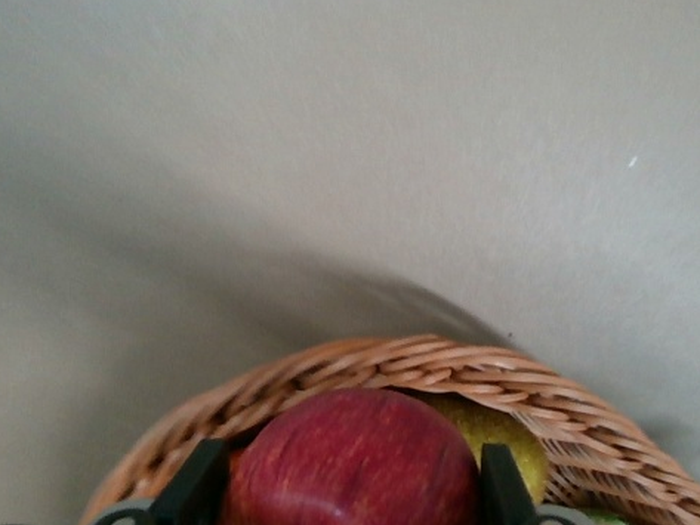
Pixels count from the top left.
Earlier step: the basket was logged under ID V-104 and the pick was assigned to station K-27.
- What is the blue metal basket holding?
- The basket is brown wicker, not blue metal; it holds fruit.
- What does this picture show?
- It shows a dark-fingered gripper around a red apple in a brown wicker basket, with a yellowish-green fruit behind it, on a plain pale surface.
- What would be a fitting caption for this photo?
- A gripper reaches around a piece of fruit in a woven basket.
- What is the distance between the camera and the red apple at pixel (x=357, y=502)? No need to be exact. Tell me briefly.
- Estimated at 133 mm.
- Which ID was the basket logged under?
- V-104
